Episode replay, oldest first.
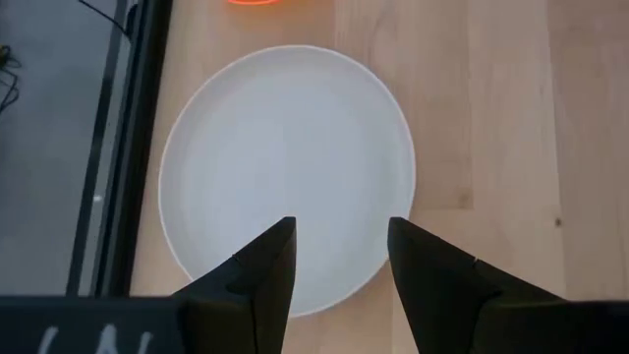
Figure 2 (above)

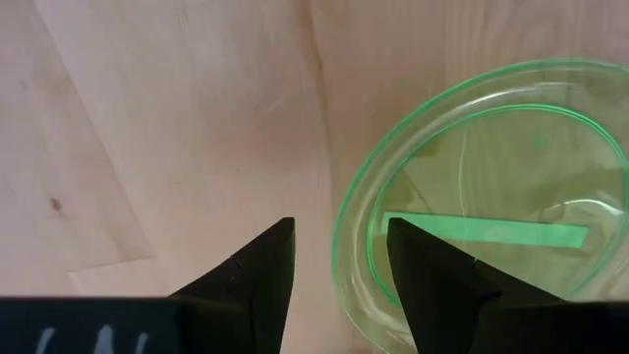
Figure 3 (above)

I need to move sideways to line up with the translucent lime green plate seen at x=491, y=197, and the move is 6.9 cm to the right.
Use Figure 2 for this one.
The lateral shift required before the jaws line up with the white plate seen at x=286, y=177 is 3.3 cm to the left.
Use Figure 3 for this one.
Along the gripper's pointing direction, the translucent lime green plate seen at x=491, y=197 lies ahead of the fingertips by 3.6 cm.
